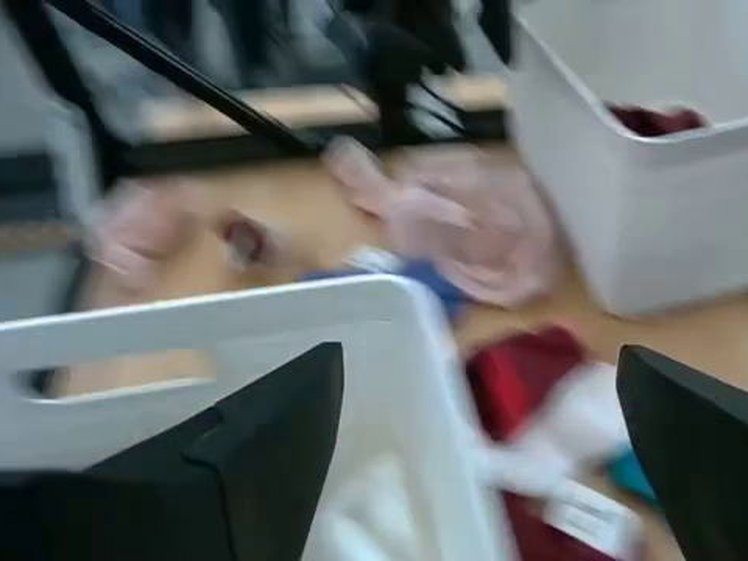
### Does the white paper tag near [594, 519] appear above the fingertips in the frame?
no

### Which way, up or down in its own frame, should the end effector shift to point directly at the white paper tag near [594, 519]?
down

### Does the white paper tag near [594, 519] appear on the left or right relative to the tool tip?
right

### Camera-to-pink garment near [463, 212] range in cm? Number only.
52.7

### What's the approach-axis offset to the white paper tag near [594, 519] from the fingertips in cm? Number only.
17.6

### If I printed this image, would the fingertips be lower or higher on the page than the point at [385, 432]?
higher

